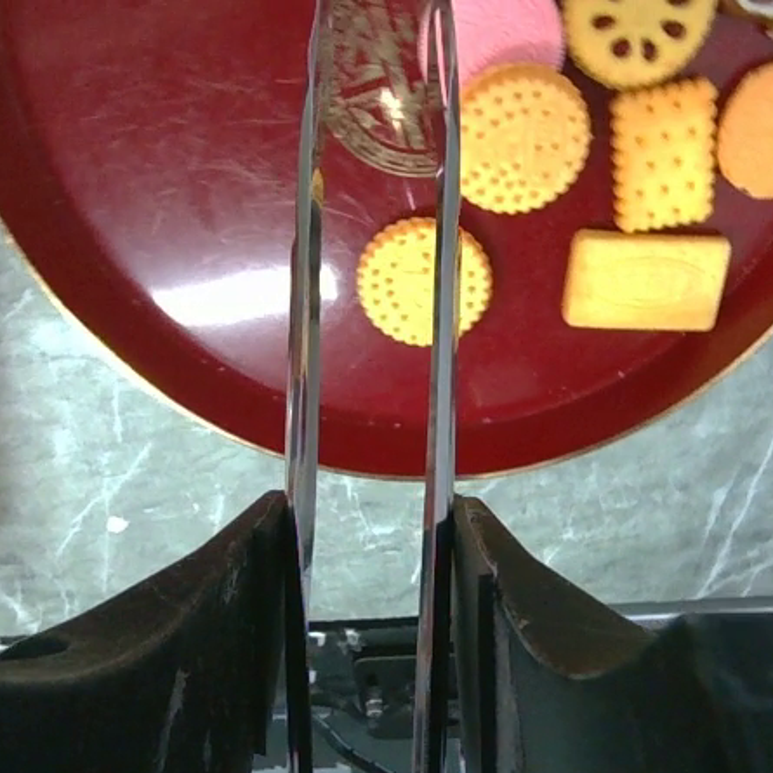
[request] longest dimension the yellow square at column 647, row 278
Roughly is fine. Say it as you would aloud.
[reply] six centimetres
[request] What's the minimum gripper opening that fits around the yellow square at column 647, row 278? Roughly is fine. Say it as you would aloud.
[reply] three centimetres
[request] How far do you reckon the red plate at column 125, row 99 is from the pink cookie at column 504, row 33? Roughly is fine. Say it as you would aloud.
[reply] thirteen centimetres
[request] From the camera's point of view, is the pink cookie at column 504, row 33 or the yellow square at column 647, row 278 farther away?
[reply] the yellow square
